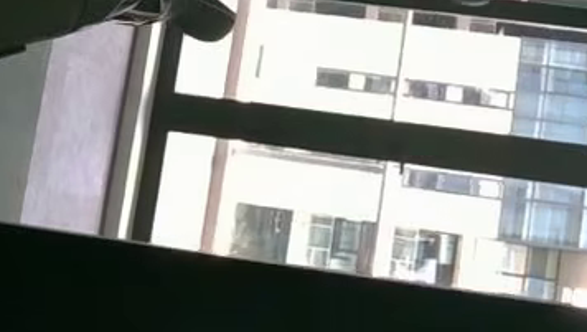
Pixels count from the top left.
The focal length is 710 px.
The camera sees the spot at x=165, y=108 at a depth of 317.2cm.
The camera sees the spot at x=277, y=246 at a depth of 301.5cm.
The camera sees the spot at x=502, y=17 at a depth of 291.0cm.
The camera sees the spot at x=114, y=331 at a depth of 31.3cm.
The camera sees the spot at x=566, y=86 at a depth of 283.6cm.
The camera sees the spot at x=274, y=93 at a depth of 308.6cm.
